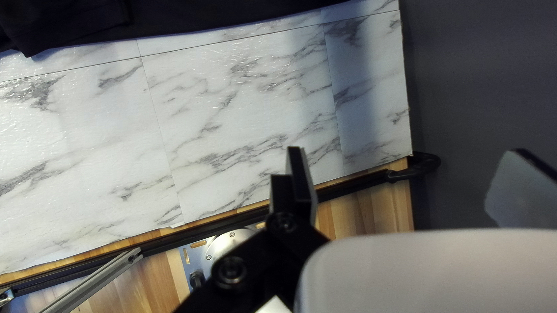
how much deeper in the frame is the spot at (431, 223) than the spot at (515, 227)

Approximately 62.3cm.

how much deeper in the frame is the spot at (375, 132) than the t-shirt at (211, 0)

Approximately 15.1cm.

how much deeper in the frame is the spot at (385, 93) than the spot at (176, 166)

Approximately 11.2cm.

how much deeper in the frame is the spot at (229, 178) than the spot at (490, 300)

Approximately 51.9cm.

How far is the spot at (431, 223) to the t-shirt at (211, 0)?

Roughly 61.9cm in a straight line.

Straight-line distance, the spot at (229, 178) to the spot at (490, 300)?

They're about 53.4cm apart.

